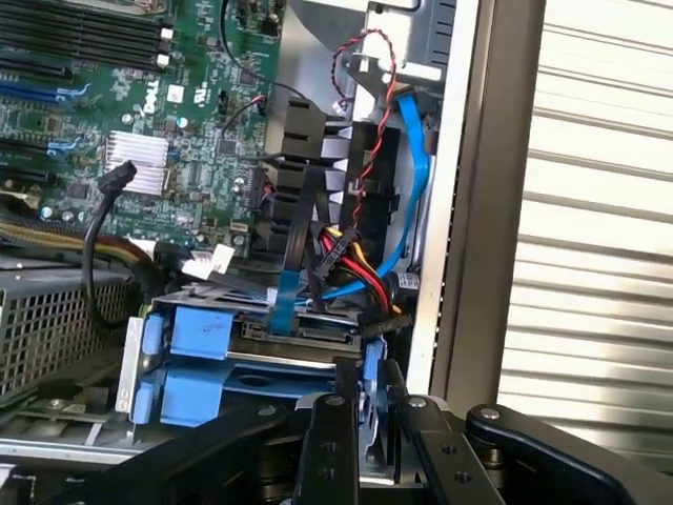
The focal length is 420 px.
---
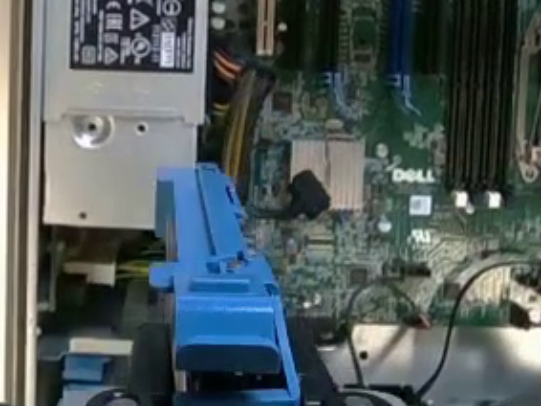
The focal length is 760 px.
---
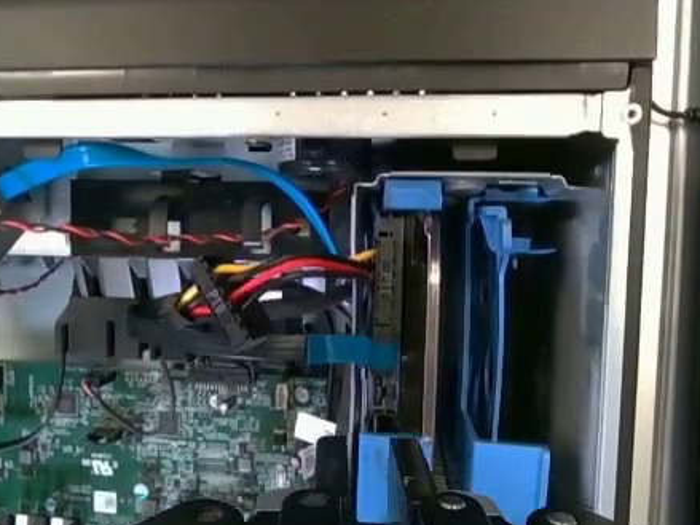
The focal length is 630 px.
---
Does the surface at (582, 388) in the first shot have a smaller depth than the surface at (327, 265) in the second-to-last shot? yep
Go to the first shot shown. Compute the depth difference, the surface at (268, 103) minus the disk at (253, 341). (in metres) 0.133 m
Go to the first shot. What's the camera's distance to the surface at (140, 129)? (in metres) 0.328 m
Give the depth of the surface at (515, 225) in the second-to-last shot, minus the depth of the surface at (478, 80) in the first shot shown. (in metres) 0.302 m
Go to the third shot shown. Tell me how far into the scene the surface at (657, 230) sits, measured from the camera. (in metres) 0.324 m
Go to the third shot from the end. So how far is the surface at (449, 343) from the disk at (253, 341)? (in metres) 0.094 m
